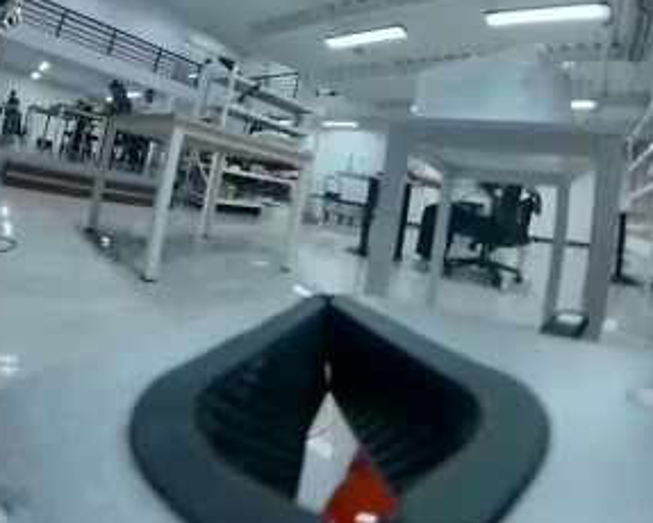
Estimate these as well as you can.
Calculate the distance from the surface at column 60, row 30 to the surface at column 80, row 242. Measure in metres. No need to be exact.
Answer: About 4.68 metres apart.
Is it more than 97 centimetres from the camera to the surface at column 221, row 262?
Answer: Yes.
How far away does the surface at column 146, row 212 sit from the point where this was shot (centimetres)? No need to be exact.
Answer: About 286 centimetres from the camera.
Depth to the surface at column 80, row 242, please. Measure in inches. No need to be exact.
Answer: Roughly 63 inches from the viewpoint.
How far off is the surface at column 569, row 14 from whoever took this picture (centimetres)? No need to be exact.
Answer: 212 centimetres.
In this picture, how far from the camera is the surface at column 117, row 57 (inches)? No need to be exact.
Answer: Approximately 157 inches.
